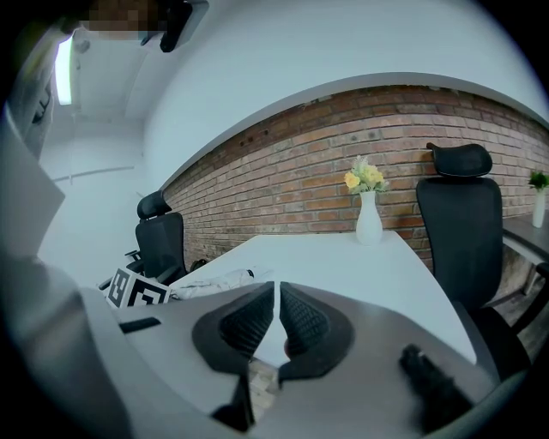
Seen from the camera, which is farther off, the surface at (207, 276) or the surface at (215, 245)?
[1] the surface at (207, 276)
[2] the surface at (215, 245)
2
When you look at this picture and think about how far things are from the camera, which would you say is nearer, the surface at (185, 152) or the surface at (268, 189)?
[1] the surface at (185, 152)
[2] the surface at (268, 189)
2
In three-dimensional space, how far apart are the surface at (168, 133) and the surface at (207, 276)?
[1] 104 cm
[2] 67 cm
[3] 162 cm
3
